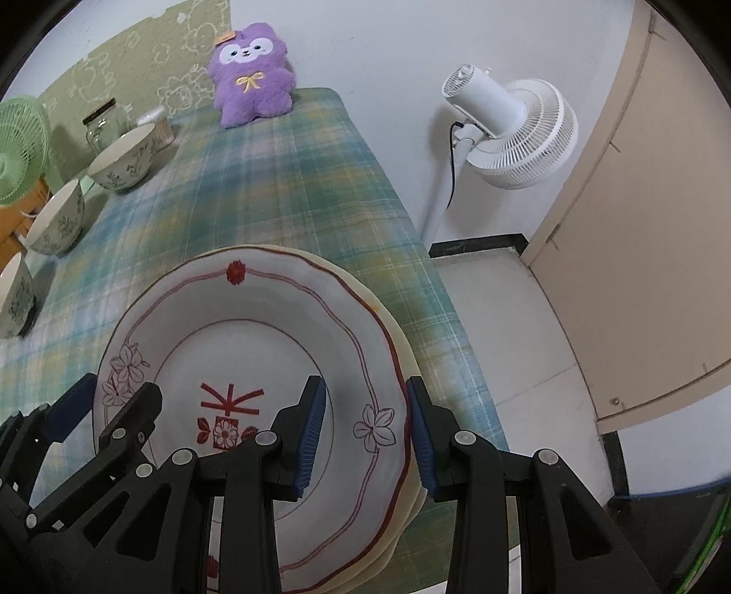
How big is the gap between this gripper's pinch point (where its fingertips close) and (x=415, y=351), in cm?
6.2

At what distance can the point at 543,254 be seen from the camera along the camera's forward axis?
3.333ft

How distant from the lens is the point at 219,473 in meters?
0.065

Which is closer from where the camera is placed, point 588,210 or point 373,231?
point 373,231

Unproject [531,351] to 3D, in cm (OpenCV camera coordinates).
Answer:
(65.9, 14.8, 96.2)

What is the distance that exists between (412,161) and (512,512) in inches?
30.55

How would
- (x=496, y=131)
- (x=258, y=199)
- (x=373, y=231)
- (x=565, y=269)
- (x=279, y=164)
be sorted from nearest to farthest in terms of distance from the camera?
(x=373, y=231)
(x=258, y=199)
(x=279, y=164)
(x=496, y=131)
(x=565, y=269)

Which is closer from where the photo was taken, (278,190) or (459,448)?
(459,448)

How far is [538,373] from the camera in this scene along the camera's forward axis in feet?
3.018

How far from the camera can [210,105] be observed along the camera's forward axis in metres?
0.390

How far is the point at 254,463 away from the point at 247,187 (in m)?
0.278

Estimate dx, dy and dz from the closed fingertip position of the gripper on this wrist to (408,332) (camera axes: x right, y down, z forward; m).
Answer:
(0.029, -0.023, 0.057)

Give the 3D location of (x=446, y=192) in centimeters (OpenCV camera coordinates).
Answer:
(19.4, -28.2, 59.5)

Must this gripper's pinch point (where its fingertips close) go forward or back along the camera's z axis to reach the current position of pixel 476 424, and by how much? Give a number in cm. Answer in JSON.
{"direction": "forward", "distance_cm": 2.8}

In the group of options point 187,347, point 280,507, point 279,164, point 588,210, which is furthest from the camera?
point 588,210

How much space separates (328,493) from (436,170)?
32.37 inches

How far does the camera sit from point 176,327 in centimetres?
14.1

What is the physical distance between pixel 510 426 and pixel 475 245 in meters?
0.750

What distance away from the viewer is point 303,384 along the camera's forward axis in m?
0.137

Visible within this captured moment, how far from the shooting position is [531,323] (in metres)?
1.017

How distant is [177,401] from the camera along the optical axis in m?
0.132

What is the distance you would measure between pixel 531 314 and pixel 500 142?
2.678 ft

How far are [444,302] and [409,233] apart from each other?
0.070 m

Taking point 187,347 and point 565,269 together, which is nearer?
point 187,347

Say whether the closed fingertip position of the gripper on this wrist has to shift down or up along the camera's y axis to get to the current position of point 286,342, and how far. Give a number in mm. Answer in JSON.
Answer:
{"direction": "up", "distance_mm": 21}

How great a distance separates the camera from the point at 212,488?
0.206 ft

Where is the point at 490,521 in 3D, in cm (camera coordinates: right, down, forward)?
(2.9, 4.7, 4.6)
